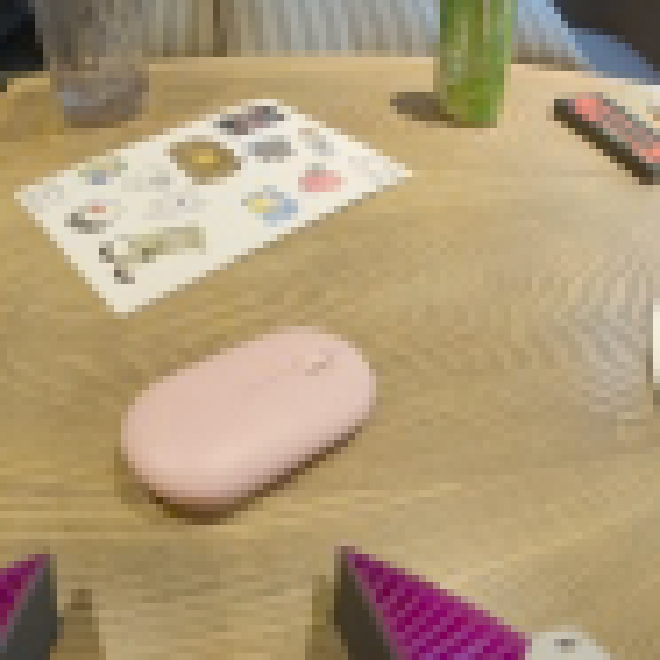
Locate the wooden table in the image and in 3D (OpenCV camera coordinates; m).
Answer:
(24, 422), at (-0.127, 0.040, 0.238)

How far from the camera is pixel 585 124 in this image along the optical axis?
1.527 ft

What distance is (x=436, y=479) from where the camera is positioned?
0.775ft

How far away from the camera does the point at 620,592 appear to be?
0.203 m

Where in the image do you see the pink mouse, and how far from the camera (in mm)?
[251,415], 227 mm

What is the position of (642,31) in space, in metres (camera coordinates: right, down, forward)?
(0.845, -0.723, 1.282)

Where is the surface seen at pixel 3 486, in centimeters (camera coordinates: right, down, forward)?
(-12.6, 6.3, 21.5)

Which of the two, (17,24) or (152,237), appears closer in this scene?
(152,237)

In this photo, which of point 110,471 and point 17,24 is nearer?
point 110,471

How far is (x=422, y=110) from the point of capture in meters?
0.470

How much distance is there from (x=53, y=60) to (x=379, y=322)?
1.009 ft

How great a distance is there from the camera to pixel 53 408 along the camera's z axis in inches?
9.66

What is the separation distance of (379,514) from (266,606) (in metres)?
0.055

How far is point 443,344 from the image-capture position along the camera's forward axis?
0.289m

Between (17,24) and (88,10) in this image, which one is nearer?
(88,10)

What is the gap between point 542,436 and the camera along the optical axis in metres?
0.254

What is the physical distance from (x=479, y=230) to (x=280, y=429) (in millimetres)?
194

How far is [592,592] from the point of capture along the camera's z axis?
203 mm

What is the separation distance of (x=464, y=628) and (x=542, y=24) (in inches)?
51.46
